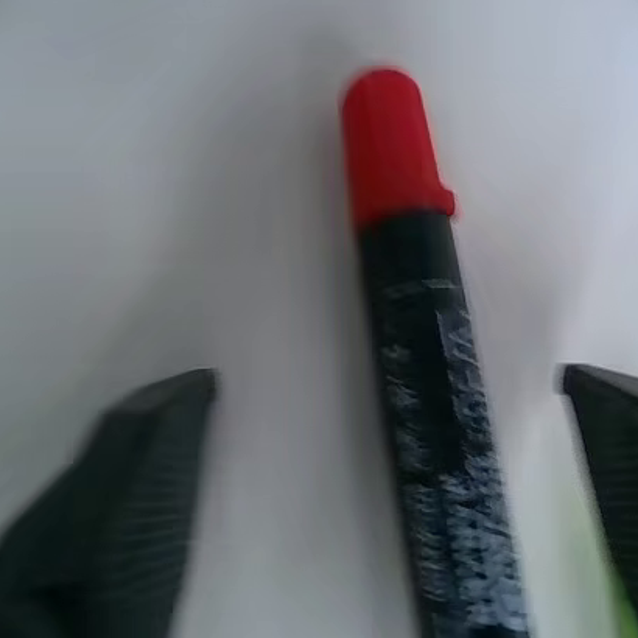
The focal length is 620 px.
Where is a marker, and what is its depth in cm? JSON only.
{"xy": [450, 483], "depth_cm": 8.9}
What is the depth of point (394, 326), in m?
0.096
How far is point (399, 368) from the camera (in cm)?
9.3
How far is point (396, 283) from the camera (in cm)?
9.9
